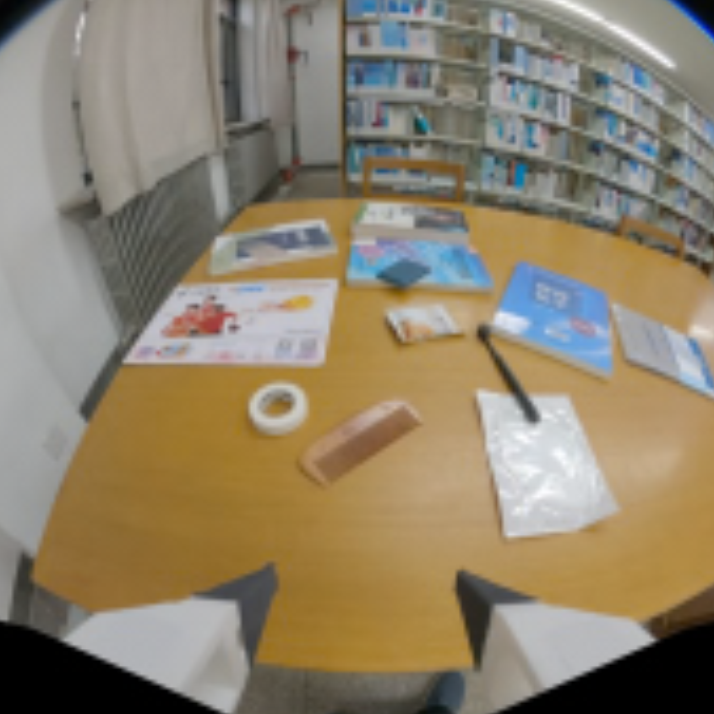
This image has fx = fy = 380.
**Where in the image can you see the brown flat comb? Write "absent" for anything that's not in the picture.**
(361, 441)

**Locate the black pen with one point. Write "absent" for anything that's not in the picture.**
(509, 373)

